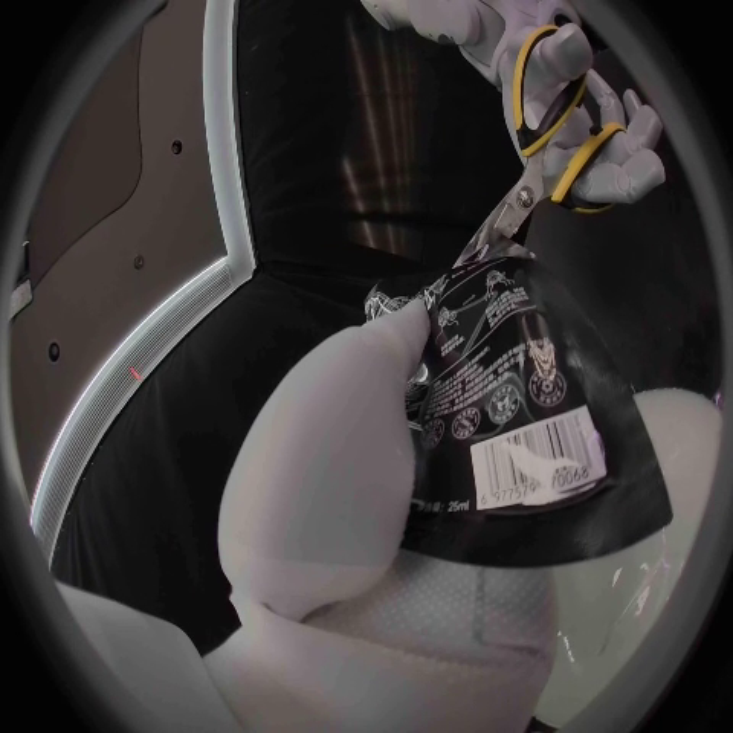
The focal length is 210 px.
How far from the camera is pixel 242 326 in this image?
105.7 cm

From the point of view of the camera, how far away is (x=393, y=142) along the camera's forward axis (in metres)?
0.73

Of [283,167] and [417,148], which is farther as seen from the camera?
[283,167]

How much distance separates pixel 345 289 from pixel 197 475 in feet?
3.37

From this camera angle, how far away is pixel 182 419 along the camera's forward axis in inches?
26.92

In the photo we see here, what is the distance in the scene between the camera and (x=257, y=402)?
2.497 ft

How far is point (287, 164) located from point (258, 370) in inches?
36.09

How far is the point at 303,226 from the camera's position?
112.1 cm

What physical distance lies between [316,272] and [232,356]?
2.148 ft

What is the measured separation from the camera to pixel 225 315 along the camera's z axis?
113.4 cm

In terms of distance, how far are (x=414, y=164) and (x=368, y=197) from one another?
0.26 m

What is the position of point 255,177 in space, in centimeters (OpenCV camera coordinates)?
(-71.6, -94.4, 101.3)

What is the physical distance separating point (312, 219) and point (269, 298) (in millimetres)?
475

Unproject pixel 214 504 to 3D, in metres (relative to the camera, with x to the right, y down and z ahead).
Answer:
(-0.500, 0.366, 0.509)

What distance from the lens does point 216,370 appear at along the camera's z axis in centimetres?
86.0

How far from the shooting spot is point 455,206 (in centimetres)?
78.3

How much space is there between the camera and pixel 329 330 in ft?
3.29

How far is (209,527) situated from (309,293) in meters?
1.08

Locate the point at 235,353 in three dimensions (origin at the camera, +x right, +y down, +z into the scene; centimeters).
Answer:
(-66.7, -4.3, 92.6)

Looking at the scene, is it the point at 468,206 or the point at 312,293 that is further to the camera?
the point at 312,293
